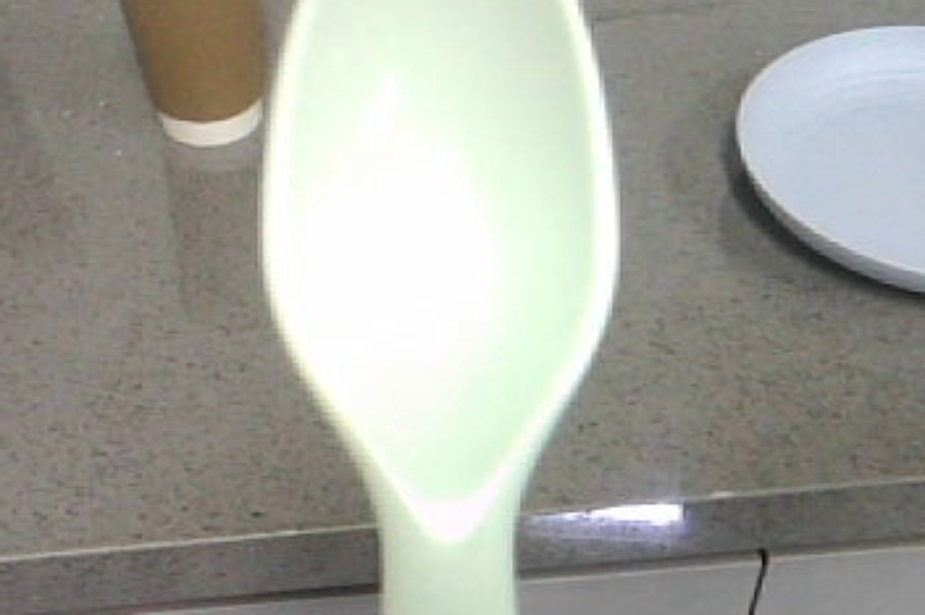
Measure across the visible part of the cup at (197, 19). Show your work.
Physical size ≈ 6.9 cm
Endpoints: (130, 25), (261, 15)
Apparent size = √((261 − 130)² + (25 − 15)²) = 131 px
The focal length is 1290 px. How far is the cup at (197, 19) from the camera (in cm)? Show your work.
Distance = focal length × physical size / apparent size = 1290 × 6.9 / 131 = 67.9 cm
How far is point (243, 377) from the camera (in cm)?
61.2
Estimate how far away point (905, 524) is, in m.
0.590
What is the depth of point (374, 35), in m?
0.152
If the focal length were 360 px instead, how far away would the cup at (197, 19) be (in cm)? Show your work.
Distance = focal length × physical size / apparent size = 360 × 6.9 / 131 = 19.0 cm
